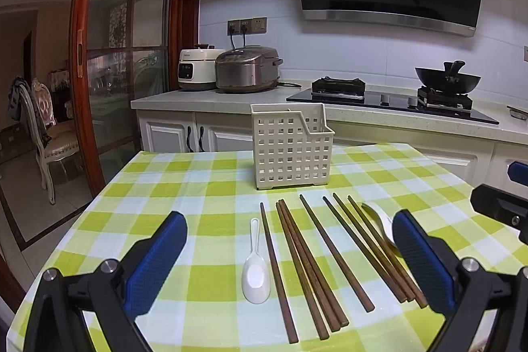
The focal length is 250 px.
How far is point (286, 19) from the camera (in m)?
1.277
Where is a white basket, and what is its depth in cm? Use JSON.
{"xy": [290, 148], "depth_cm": 44.5}
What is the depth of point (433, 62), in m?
1.110
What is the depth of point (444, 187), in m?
0.460
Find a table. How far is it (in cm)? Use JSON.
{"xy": [194, 184], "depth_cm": 47.2}
